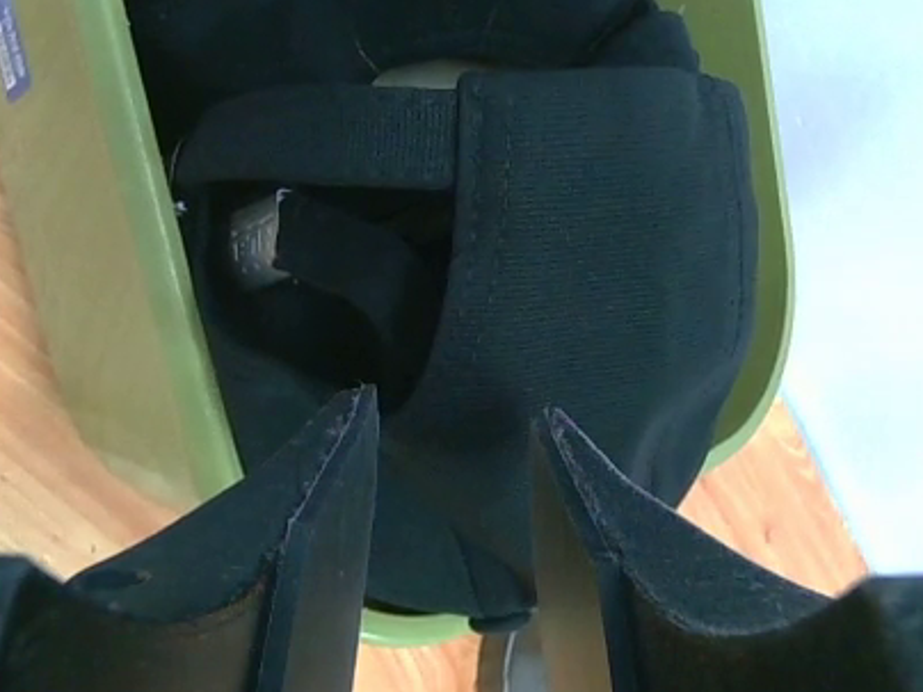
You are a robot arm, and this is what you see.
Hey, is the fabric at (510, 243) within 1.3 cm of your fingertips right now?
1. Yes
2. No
2
